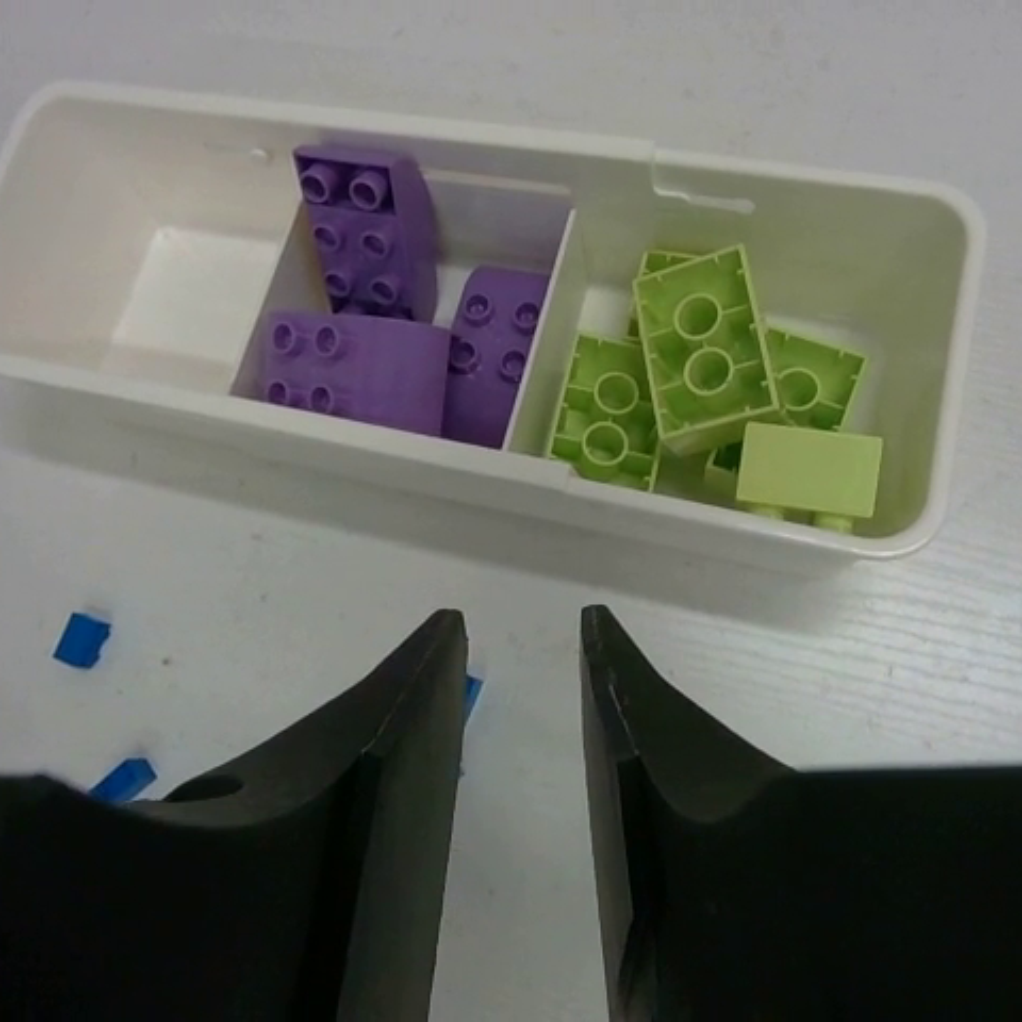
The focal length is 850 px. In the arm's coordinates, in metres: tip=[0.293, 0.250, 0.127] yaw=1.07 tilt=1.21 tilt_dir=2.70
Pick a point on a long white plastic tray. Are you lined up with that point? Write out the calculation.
Long white plastic tray: at (133, 239)
Spot straight below the gripper: (592, 696)
Gap right in the image: about -0.160 m
Gap up in the image: about 0.164 m
Image right, in the arm's axes = (cos(yaw), sin(yaw)) = (cos(1.07), sin(1.07)) = (0.480, 0.877)
Image up, in the arm's axes = (-sin(yaw), cos(yaw)) = (-0.877, 0.480)
Move = gap right * image right + gap up * image up = -0.160 * (0.480, 0.877) + 0.164 * (-0.877, 0.480) = (-0.221, -0.062) m
Goal = tip + move = (0.293, 0.250) + (-0.221, -0.062) = (0.072, 0.188) m
Distance to move = sqrt((-0.221)^2 + (-0.062)^2) = 0.230 m
Lined up (within 0.02 m)? 0.230 >= 0.02, so no
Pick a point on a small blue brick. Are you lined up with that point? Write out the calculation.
Small blue brick: at (86, 633)
Spot straight below the gripper: (592, 696)
Gap right in the image: about -0.163 m
Gap up in the image: about 0.023 m
Image right, in the arm's axes = (cos(yaw), sin(yaw)) = (cos(1.07), sin(1.07)) = (0.480, 0.877)
Image up, in the arm's axes = (-sin(yaw), cos(yaw)) = (-0.877, 0.480)
Move = gap right * image right + gap up * image up = -0.163 * (0.480, 0.877) + 0.023 * (-0.877, 0.480) = (-0.098, -0.132) m
Goal = tip + move = (0.293, 0.250) + (-0.098, -0.132) = (0.195, 0.118) m
Distance to move = sqrt((-0.098)^2 + (-0.132)^2) = 0.164 m
Lined up (within 0.02 m)? 0.164 >= 0.02, so no
